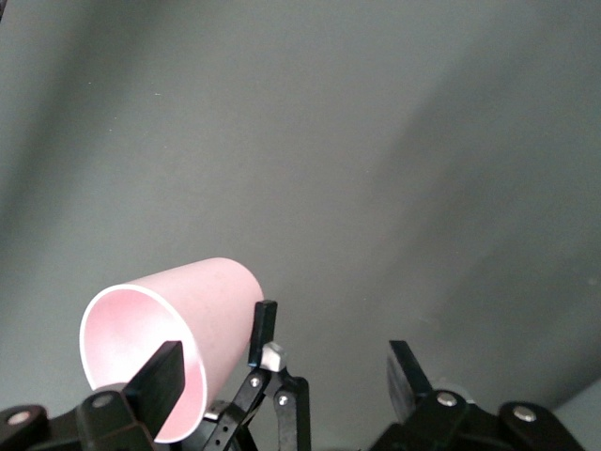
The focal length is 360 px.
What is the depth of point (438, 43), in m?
0.508
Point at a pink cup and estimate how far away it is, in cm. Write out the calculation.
Pixel: (199, 304)
Edge pixels: (101, 291), (230, 372)
Size in the image = √((230 - 101)² + (372 - 291)²) = 152 px
Physical size ≈ 8.9 cm
Distance from the camera = focal length × physical size / size in the image = 360 × 8.9 / 152 = 21.1 cm
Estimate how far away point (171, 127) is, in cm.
57.8
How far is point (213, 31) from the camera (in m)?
0.528
